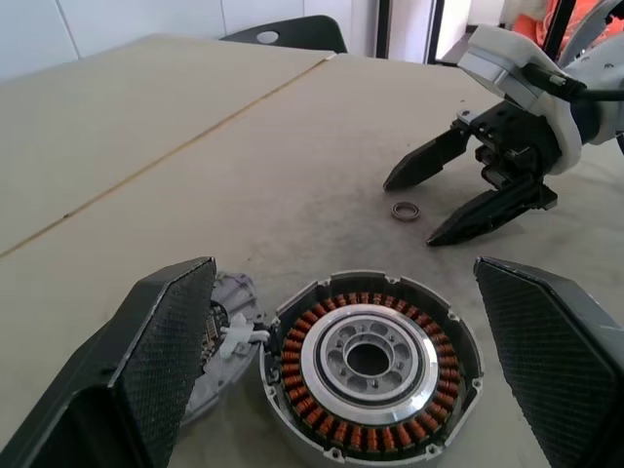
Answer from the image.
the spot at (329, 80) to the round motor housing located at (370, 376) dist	45.0 cm.
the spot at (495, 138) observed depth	24.3 cm.
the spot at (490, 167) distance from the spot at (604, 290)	10.1 cm.
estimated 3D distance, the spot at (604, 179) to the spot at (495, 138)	13.4 cm.
